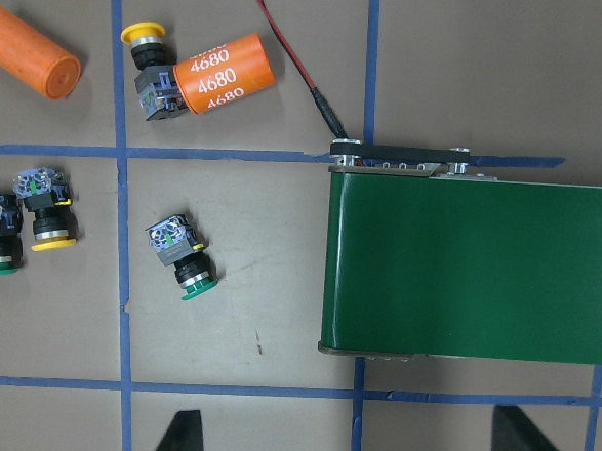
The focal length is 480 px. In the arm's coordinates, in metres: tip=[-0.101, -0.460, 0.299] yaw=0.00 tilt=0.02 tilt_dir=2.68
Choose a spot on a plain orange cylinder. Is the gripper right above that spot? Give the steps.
Plain orange cylinder: at (6, 40)
Spot straight below the gripper: (328, 285)
Gap right in the picture ≈ -0.275 m
Gap up in the picture ≈ 0.216 m
Picture right, in the arm's axes = (cos(yaw), sin(yaw)) = (cos(0.00), sin(0.00)) = (1.000, 0.000)
Picture up, in the arm's axes = (-sin(yaw), cos(yaw)) = (0.000, 1.000)
Move = gap right × picture right + gap up × picture up = -0.275 × (1.000, 0.000) + 0.216 × (0.000, 1.000) = (-0.275, 0.216) m
New position = tip + move = (-0.101, -0.460) + (-0.275, 0.216) = (-0.376, -0.244) m
Distance to move = √((-0.275)² + 0.216²) = 0.350 m
Lined up (within 0.02 m)? 0.350 ≥ 0.02, so no
